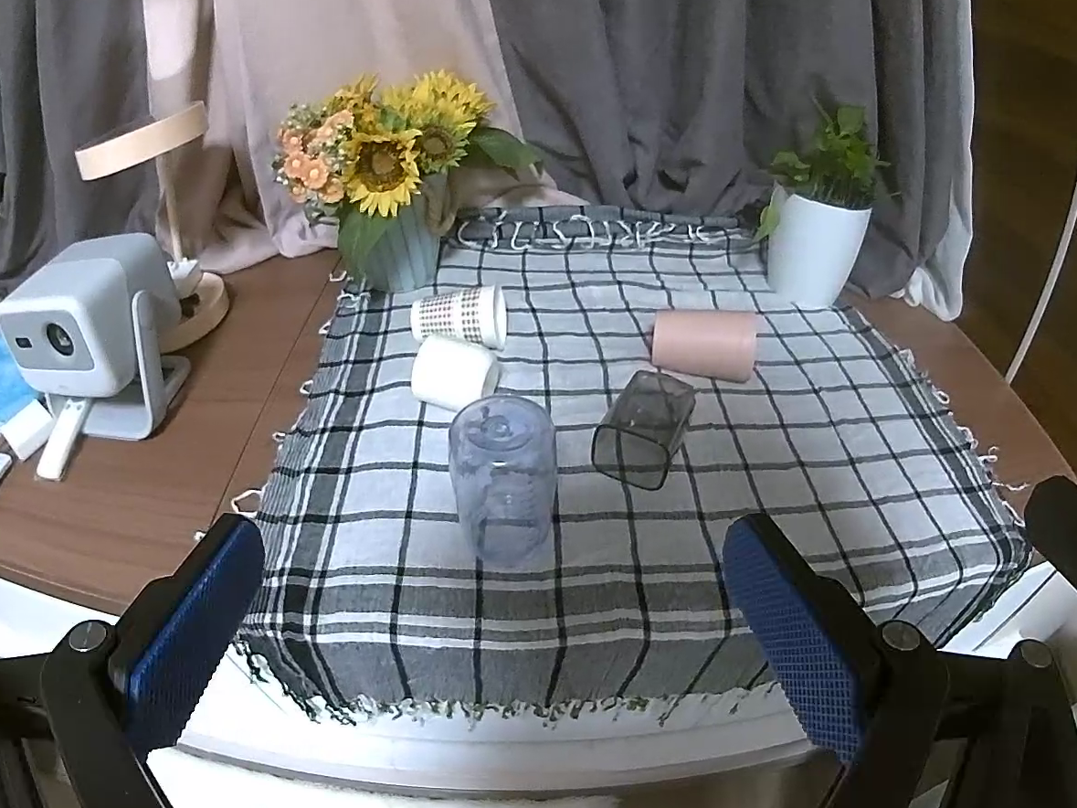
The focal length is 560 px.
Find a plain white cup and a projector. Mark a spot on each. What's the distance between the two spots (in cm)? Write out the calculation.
Plain white cup: pixel (456, 375), depth ≈ 50.2 cm
Projector: pixel (80, 329), depth ≈ 40.8 cm
Difference in the image plane ≈ 34.3 cm
Depth difference = 50.2 - 40.8 = 9.4 cm
Distance = sqrt(difference in the image plane^2 + depth difference^2) = sqrt(34.3^2 + 9.4^2) = 35.6 cm
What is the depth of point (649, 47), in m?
0.642
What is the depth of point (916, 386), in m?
0.523
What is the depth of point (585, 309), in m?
0.674
